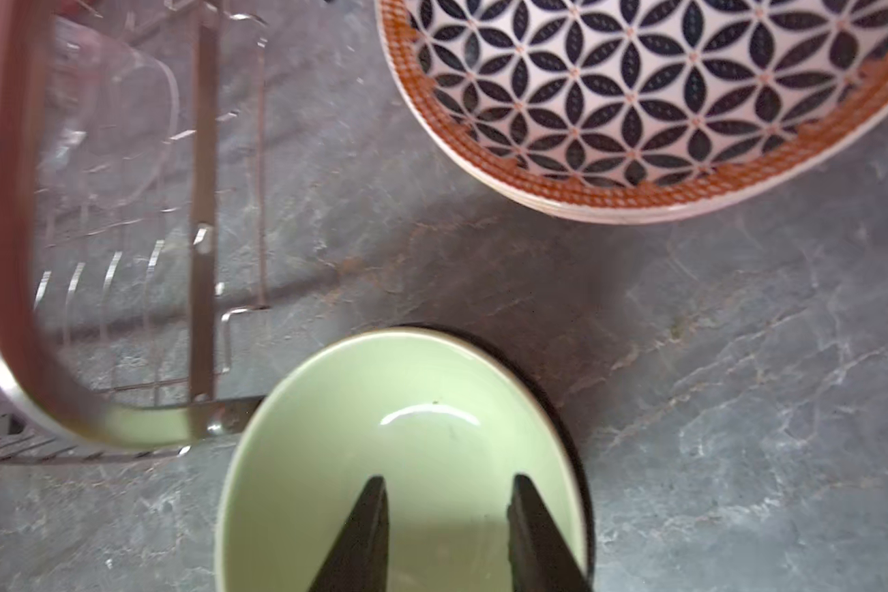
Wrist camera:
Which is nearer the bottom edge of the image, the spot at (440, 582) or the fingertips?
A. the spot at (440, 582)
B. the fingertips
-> A. the spot at (440, 582)
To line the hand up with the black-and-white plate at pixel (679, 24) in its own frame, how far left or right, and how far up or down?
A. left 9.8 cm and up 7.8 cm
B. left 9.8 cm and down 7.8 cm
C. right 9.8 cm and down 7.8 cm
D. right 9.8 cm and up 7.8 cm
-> D. right 9.8 cm and up 7.8 cm
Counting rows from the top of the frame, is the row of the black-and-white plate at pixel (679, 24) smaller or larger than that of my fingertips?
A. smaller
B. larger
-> A. smaller
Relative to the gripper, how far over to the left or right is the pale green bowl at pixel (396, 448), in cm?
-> Left 1.6 cm.
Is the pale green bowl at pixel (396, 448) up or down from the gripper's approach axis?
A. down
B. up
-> A. down
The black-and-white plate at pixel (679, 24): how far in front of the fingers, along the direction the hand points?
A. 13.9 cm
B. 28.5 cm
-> A. 13.9 cm
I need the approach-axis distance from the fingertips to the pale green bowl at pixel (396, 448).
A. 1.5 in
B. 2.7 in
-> B. 2.7 in
